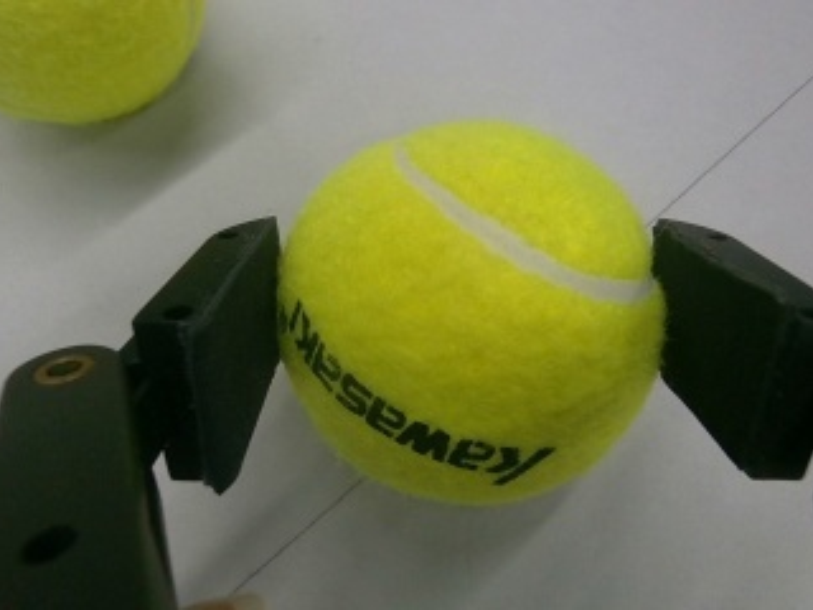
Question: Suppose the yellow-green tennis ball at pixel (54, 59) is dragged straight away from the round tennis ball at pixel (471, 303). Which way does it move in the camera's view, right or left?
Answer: left

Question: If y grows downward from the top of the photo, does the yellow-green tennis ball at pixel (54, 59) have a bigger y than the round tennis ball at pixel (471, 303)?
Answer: no

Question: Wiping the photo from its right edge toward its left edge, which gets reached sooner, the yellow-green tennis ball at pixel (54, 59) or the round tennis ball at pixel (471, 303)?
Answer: the round tennis ball

